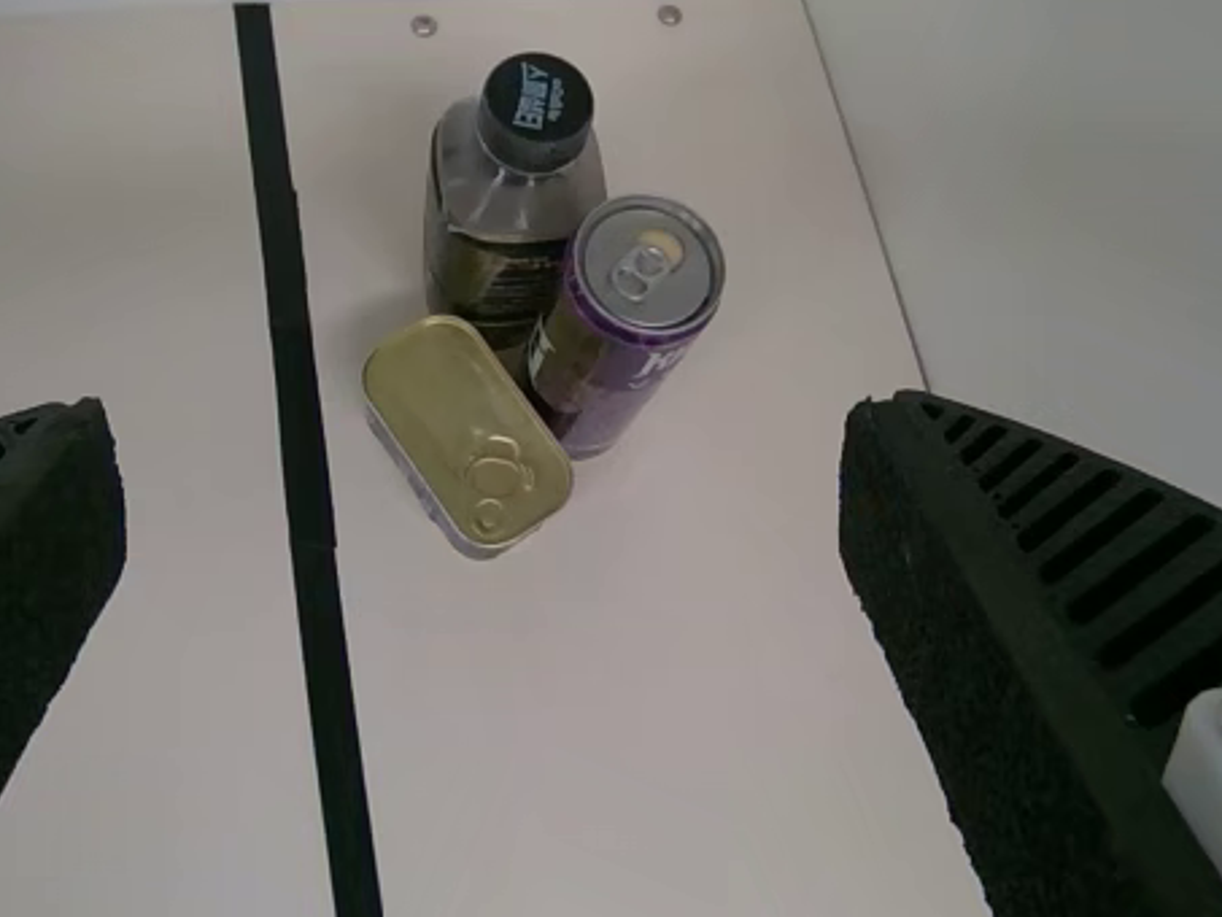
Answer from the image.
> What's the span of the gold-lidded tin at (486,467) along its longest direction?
100 millimeters
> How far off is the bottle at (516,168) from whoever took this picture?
378 millimeters
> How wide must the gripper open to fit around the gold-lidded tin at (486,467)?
59 millimeters
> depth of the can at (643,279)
366 millimeters
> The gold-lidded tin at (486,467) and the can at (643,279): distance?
119 millimeters
